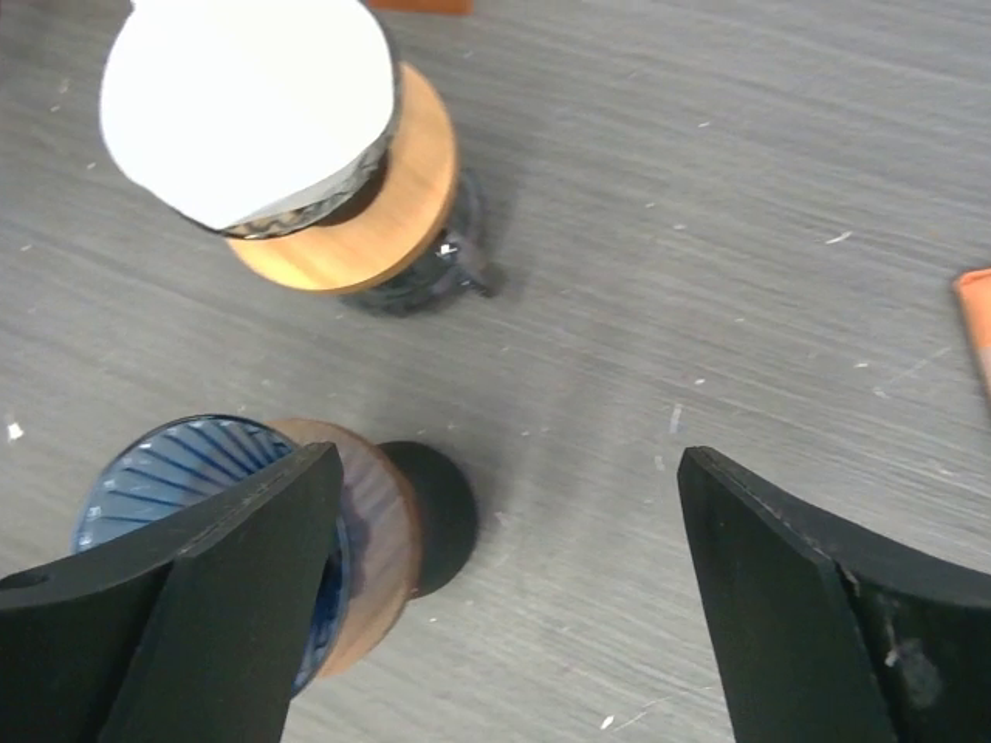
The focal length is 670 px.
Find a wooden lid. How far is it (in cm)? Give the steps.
Position in the image: (336, 259)
Edge pixels: (287, 285), (451, 121)
Size in pixels = √((451 − 287)² + (285 − 121)²) = 232 px
Actual size ≈ 10.6 cm
Depth = focal length × actual size / size in pixels = 670 × 10.6 / 232 = 30.6 cm
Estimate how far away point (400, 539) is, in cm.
24.8
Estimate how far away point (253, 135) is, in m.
0.234
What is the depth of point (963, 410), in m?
0.354
